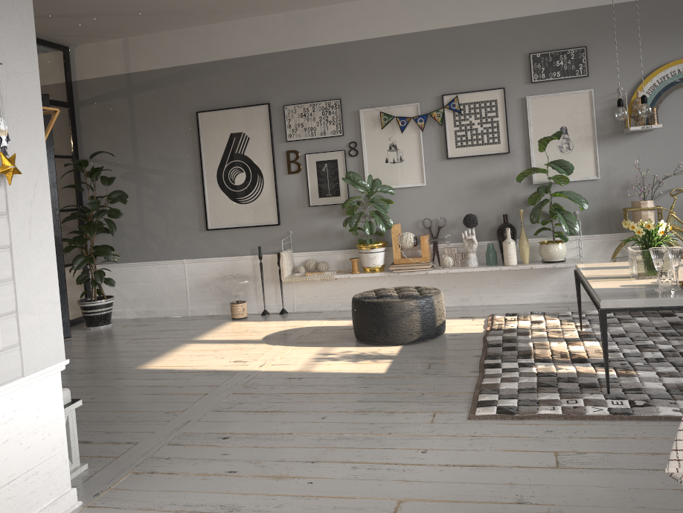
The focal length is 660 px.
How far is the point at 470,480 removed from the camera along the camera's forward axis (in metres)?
2.68

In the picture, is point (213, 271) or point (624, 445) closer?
point (624, 445)

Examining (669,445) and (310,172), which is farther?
(310,172)

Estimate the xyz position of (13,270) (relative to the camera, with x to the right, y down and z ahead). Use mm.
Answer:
(-1202, 50, 2432)

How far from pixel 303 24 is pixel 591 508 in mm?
5249

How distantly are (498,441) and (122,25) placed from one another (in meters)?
5.42

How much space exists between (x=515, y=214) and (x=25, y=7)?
4.60 metres

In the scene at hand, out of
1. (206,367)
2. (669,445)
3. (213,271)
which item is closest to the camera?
(669,445)

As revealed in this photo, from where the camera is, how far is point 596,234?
5890 mm

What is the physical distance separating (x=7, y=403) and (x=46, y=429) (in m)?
0.24

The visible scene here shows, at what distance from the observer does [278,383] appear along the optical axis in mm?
4239

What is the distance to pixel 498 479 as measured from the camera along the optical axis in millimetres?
2667

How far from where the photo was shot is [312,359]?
15.6 ft

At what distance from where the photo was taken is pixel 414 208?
6.31 m

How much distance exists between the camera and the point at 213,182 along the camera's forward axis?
6.78 metres

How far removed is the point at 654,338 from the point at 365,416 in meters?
2.21

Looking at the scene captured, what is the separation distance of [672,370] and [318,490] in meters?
2.24

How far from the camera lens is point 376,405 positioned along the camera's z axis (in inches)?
144

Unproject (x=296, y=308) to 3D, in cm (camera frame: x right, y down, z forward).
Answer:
(-45, 52, 672)

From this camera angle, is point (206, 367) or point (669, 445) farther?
point (206, 367)

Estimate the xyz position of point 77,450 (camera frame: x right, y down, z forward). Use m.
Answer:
(-1.21, 0.88, 3.10)

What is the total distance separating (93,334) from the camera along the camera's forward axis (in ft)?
21.1

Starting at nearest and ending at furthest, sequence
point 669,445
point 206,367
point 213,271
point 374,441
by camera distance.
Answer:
point 669,445, point 374,441, point 206,367, point 213,271
